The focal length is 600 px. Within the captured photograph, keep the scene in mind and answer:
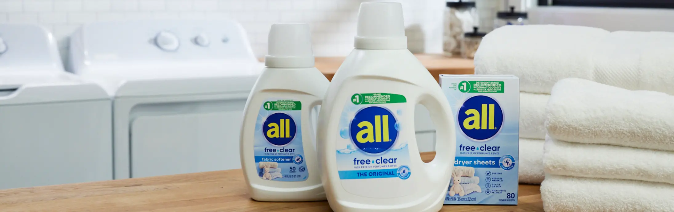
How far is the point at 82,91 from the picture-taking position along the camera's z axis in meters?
1.64

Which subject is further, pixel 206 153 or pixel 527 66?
pixel 206 153

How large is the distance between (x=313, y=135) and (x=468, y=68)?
1397 mm

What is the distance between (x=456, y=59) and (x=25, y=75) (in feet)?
5.04

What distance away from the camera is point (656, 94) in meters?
0.60

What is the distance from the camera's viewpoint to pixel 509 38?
2.47ft

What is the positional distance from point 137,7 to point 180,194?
5.46ft

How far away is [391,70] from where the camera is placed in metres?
0.57

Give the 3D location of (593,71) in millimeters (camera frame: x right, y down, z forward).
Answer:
(298, -40, 692)

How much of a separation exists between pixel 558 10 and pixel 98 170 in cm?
172

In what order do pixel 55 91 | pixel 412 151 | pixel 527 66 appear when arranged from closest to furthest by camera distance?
1. pixel 412 151
2. pixel 527 66
3. pixel 55 91

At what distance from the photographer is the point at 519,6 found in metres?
2.56

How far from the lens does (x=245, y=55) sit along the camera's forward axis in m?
2.19

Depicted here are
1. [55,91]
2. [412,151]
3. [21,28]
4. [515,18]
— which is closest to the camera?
[412,151]

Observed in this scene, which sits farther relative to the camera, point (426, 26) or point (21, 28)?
point (426, 26)

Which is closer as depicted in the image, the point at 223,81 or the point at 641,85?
the point at 641,85

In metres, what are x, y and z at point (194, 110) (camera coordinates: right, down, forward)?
(-0.43, 0.01, 1.81)

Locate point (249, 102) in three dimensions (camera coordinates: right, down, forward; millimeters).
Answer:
(-97, -4, 662)

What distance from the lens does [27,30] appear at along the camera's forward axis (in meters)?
1.97

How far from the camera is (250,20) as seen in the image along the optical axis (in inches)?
94.0

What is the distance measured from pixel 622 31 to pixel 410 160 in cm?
41

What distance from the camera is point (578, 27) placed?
79cm

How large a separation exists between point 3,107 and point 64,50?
59cm
